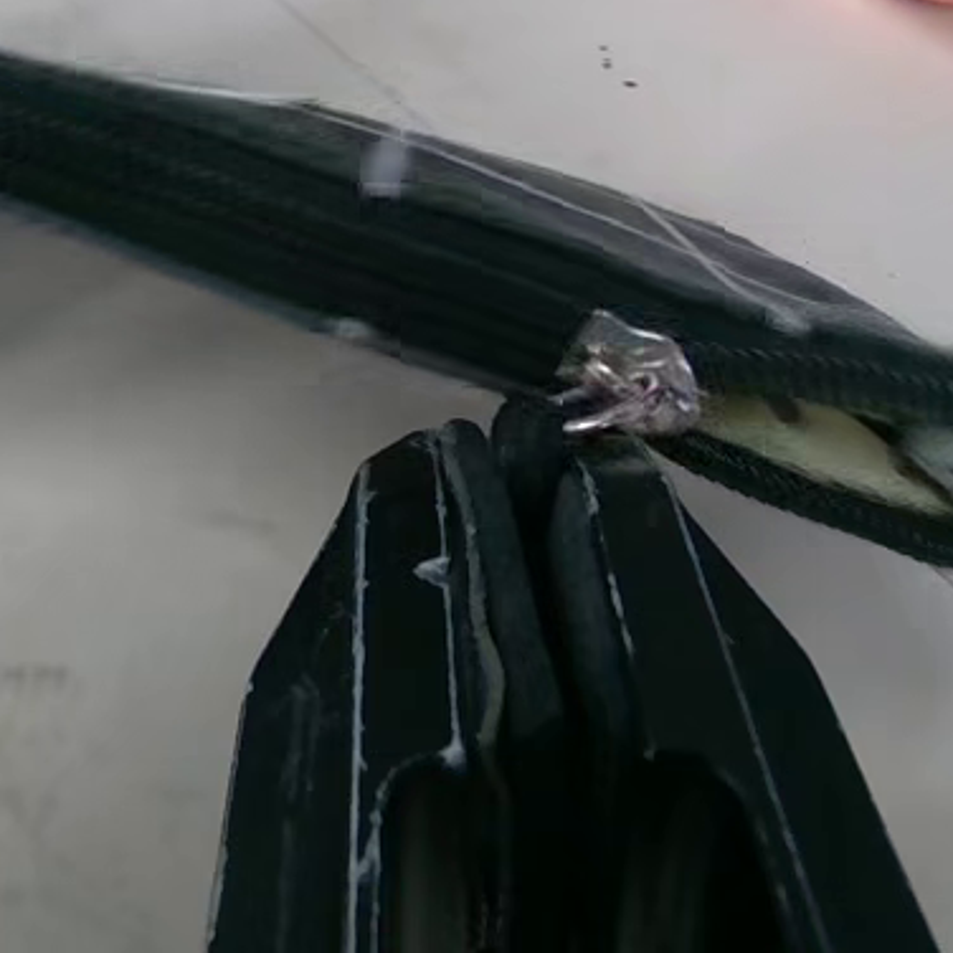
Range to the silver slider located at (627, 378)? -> 8.4 cm
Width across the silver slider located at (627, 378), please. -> 1.1 cm
